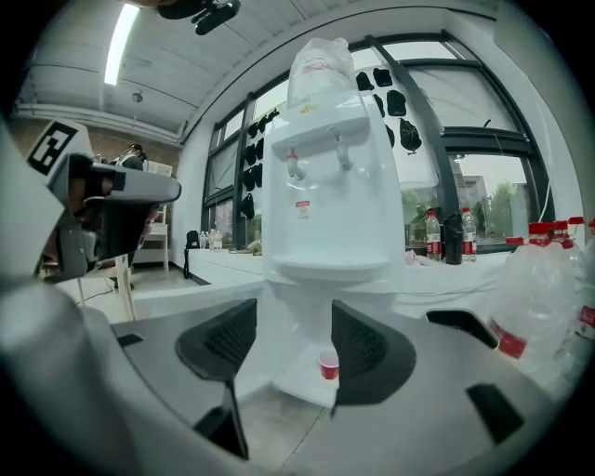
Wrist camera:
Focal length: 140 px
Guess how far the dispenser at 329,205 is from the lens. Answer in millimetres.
I'd say 288 millimetres.
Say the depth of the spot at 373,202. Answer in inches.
About 10 inches.
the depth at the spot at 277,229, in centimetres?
The depth is 33 centimetres.
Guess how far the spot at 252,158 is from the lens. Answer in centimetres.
It's roughly 137 centimetres from the lens.
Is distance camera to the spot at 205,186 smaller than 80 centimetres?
nope
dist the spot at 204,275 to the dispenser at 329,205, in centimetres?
Around 145 centimetres, point to point.
